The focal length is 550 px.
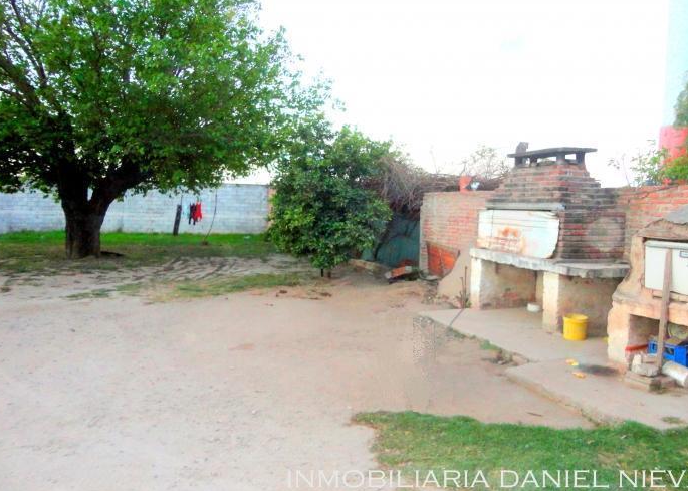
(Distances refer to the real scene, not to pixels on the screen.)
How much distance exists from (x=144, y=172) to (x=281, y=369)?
929cm

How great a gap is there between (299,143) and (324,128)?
1.96ft

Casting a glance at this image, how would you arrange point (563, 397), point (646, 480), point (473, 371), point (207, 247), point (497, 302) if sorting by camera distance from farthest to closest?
point (207, 247)
point (497, 302)
point (473, 371)
point (563, 397)
point (646, 480)

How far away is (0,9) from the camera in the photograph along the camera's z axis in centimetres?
1045

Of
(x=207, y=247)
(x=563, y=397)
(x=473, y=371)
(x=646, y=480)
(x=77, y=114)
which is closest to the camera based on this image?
(x=646, y=480)

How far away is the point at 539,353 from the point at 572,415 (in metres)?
1.62

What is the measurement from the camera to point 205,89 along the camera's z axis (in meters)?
11.2

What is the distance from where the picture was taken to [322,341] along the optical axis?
7.13 metres

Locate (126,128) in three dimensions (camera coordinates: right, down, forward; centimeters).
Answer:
(-422, -228, 1082)

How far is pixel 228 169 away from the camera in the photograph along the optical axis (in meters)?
14.1

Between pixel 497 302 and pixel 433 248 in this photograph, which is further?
pixel 433 248

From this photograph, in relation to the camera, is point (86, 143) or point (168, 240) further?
point (168, 240)

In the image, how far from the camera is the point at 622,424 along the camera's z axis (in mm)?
4212

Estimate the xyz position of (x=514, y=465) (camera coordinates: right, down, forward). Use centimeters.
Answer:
(111, 142, 357)

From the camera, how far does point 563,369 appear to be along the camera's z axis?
5.61 meters

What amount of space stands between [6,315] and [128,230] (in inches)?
537

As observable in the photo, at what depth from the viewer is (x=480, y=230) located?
8.80 metres

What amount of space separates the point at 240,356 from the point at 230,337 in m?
0.91

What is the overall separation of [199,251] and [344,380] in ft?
39.7

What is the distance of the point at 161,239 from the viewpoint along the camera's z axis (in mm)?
19885

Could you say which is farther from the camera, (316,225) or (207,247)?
(207,247)

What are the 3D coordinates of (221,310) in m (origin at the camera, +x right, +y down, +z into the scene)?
(-1.96, 1.04, 8.92)

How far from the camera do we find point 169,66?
10.5 m
